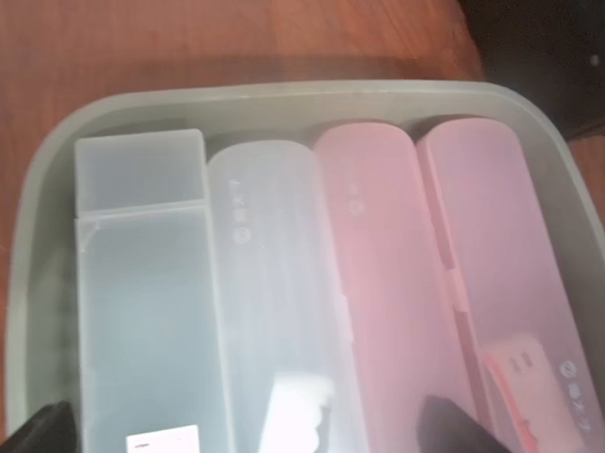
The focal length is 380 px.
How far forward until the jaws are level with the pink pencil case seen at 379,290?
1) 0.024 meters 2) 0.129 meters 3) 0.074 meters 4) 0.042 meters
2
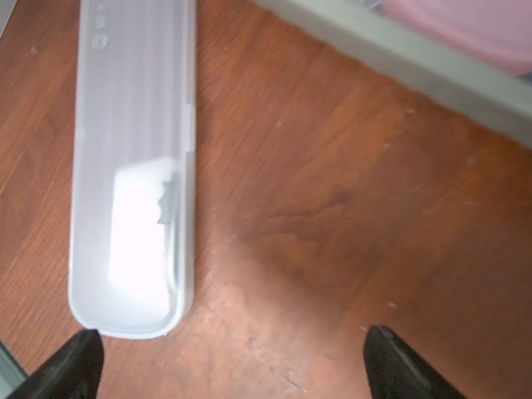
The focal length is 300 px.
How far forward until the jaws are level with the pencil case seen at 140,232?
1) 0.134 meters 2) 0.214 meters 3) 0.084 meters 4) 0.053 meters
3
